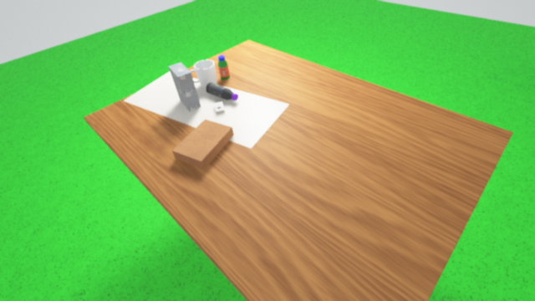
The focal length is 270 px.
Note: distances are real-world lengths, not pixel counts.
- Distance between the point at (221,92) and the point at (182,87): 166 mm
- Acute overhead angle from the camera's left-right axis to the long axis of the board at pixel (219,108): 75°
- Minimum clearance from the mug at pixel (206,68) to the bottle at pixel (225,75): 21 mm
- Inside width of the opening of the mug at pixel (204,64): 86 mm
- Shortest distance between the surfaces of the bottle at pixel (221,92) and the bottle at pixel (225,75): 91 mm
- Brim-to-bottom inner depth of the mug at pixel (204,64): 93 mm
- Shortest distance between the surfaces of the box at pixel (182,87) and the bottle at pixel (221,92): 60 mm
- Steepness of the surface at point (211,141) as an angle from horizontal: 1°
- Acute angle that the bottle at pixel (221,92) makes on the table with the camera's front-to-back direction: 51°
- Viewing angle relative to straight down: 46°
